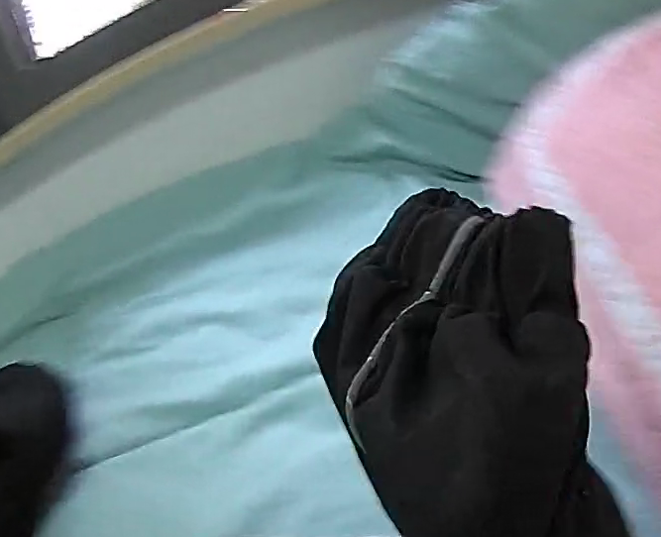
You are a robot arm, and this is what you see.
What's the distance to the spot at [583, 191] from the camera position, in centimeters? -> 33.3 centimeters
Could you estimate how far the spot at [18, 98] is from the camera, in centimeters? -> 73.8 centimeters
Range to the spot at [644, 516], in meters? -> 0.230 meters
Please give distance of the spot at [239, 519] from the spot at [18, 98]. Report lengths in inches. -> 26.7 inches
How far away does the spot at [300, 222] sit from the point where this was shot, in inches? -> 23.0 inches
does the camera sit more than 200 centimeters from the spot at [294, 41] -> Nope
